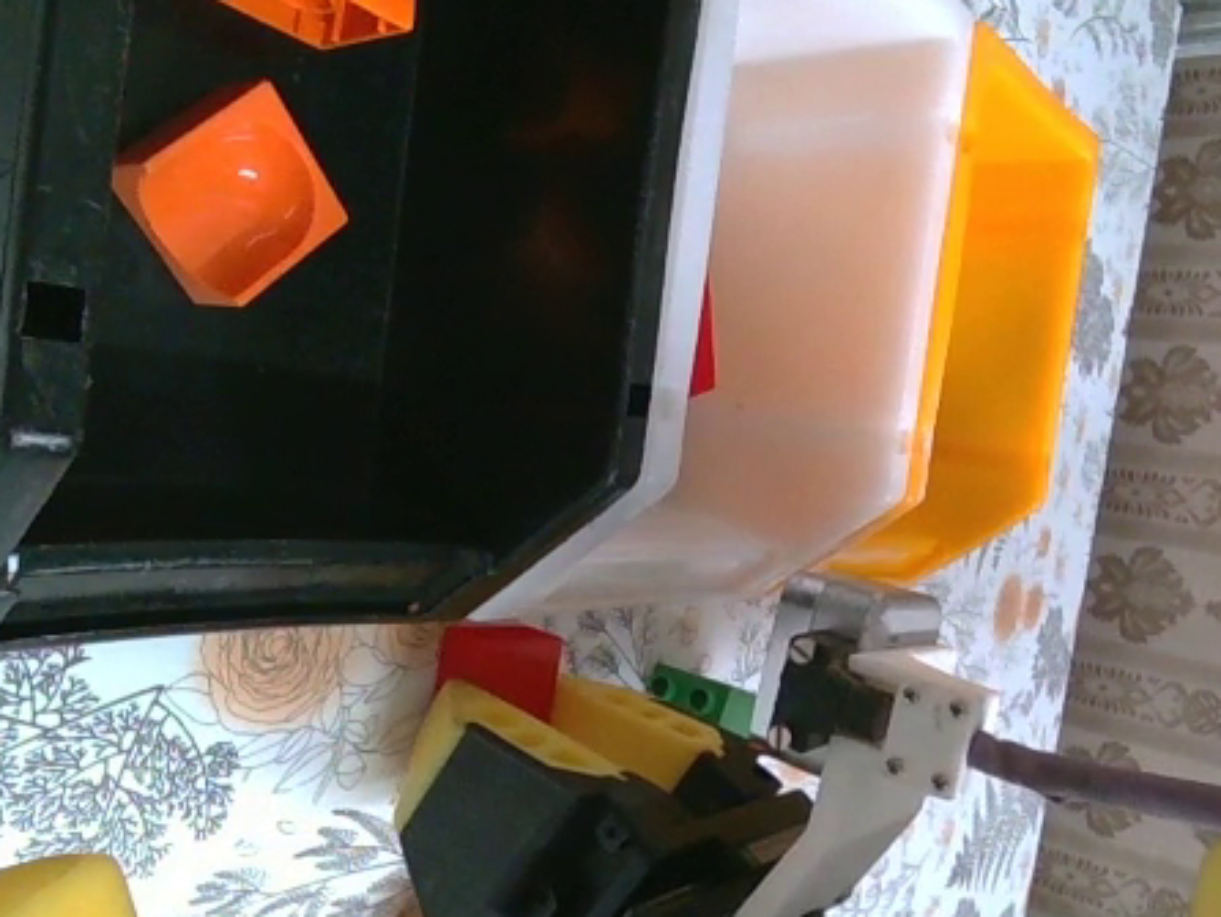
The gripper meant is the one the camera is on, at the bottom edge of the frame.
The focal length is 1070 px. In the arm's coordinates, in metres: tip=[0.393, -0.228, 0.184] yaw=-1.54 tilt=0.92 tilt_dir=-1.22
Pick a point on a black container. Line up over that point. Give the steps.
Black container: at (444, 310)
Going straight down, the gripper lands at: (44, 626)
Error right in the image ≈ 0.096 m
Error up in the image ≈ 0.048 m
Image right, in the arm's axes = (cos(yaw), sin(yaw)) = (cos(-1.54), sin(-1.54)) = (0.031, -1.000)
Image up, in the arm's axes = (-sin(yaw), cos(yaw)) = (1.000, 0.031)
Move = error right × image right + error up × image up = 0.096 × (0.031, -1.000) + 0.048 × (1.000, 0.031) = (0.051, -0.095) m
New position = tip + move = (0.393, -0.228) + (0.051, -0.095) = (0.444, -0.323) m
Length of the move = √(0.051² + (-0.095)²) = 0.108 m
Lined up before moving (within 0.02 m)? 0.108 ≥ 0.02, so no
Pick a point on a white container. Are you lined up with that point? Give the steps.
White container: at (814, 258)
Going straight down, the gripper lands at: (44, 626)
Error right in the image ≈ 0.216 m
Error up in the image ≈ 0.060 m
Image right, in the arm's axes = (cos(yaw), sin(yaw)) = (cos(-1.54), sin(-1.54)) = (0.031, -1.000)
Image up, in the arm's axes = (-sin(yaw), cos(yaw)) = (1.000, 0.031)
Move = error right × image right + error up × image up = 0.216 × (0.031, -1.000) + 0.060 × (1.000, 0.031) = (0.067, -0.214) m
New position = tip + move = (0.393, -0.228) + (0.067, -0.214) = (0.460, -0.442) m
Length of the move = √(0.067² + (-0.214)²) = 0.224 m
Lined up (within 0.02 m)? 0.224 ≥ 0.02, so no
